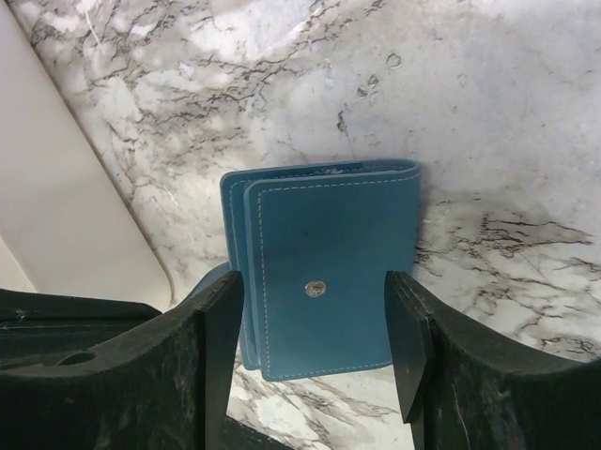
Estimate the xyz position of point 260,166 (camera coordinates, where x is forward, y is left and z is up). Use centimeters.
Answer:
(22.1, 2.1, 3.1)

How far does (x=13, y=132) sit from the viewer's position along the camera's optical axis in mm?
272

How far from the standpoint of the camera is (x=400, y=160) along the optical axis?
0.172m

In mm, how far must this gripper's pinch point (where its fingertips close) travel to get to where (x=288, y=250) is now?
20

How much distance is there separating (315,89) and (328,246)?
0.073m

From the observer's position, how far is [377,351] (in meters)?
0.189

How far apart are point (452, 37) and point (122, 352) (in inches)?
5.66

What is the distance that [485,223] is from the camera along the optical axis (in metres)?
0.162

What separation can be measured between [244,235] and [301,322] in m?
0.047

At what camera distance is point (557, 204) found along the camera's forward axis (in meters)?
0.143

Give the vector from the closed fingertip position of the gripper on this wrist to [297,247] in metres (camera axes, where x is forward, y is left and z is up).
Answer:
(0.015, 0.007, 0.011)

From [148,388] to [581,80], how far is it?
0.494 feet

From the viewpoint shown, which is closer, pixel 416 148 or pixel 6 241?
pixel 416 148

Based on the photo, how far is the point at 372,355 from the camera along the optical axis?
0.190 metres

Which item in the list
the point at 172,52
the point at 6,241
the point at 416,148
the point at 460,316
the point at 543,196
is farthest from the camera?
the point at 6,241

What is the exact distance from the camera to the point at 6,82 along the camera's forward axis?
0.916 ft

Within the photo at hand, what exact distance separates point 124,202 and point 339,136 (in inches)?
7.78

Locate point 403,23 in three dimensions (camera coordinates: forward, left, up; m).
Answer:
(0.152, -0.039, 0.077)

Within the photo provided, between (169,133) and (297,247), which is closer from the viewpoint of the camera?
(297,247)

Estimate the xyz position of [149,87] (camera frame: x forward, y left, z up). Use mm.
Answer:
(249, 89, 82)

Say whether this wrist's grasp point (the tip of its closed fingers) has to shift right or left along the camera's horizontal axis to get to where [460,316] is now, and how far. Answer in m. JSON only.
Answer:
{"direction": "right", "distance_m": 0.033}

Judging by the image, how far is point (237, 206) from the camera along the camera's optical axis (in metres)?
0.159

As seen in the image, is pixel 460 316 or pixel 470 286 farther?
pixel 470 286

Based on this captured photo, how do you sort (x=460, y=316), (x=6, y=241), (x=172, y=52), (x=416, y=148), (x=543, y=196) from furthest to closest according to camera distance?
(x=6, y=241)
(x=172, y=52)
(x=416, y=148)
(x=543, y=196)
(x=460, y=316)

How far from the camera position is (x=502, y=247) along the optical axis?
6.35 inches

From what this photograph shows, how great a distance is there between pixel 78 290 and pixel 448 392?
10.18 inches

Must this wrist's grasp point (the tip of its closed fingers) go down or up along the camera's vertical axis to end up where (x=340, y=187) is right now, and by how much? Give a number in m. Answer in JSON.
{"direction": "up", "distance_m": 0.033}
